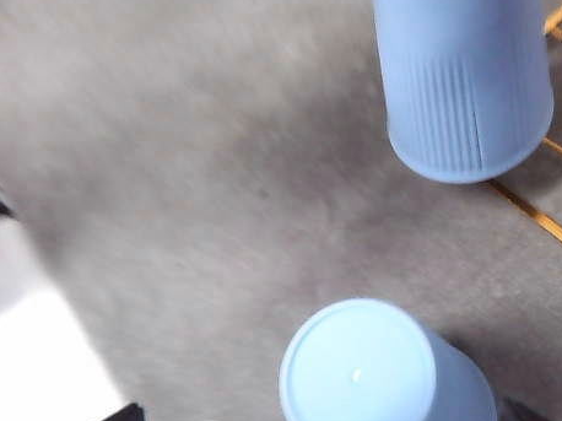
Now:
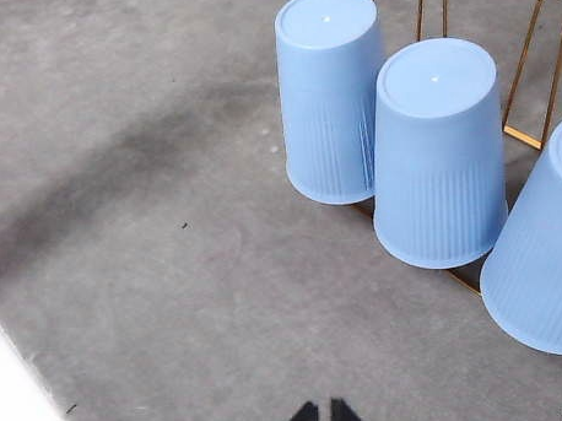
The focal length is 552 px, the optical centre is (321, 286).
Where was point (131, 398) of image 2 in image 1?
[201, 409]
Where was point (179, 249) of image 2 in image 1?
[255, 225]
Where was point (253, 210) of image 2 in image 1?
[343, 175]
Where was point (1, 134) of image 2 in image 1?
[66, 73]
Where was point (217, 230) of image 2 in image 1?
[300, 201]
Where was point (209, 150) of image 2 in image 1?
[291, 92]
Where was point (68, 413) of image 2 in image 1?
hidden
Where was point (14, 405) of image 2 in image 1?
[82, 402]
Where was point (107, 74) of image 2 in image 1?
out of view
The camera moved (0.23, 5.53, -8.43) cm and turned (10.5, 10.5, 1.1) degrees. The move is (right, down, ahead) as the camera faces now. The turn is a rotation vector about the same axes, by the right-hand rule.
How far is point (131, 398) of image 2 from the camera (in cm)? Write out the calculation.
Match in image 1: (201, 409)
Lens distortion: small
With the camera's turn undone = (201, 409) rotated by (-10.5, -10.5, -1.1) degrees = (81, 537)
Shift in y = 537 - 398 = 139 px
Pixels from centre = 537 - 286 = 251 px
Depth = (focal length * move down - pixels from centre * move ahead) / shift = (552 * 5.53 - 251 * (-8.43)) / 139 = (3052.56 - (-2115.93)) / 139 = 5168.49 / 139 = 37.2 cm
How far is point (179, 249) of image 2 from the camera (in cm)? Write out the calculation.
Match in image 1: (255, 225)
Lens distortion: small
With the camera's turn undone = (255, 225) rotated by (-10.5, -10.5, -1.1) degrees = (149, 329)
Shift in y = 329 - 249 = 80 px
Pixels from centre = 329 - 286 = 43 px
Depth = (focal length * move down - pixels from centre * move ahead) / shift = (552 * 5.53 - 43 * (-8.43)) / 80 = (3052.56 - (-362.49)) / 80 = 3415.05 / 80 = 42.7 cm
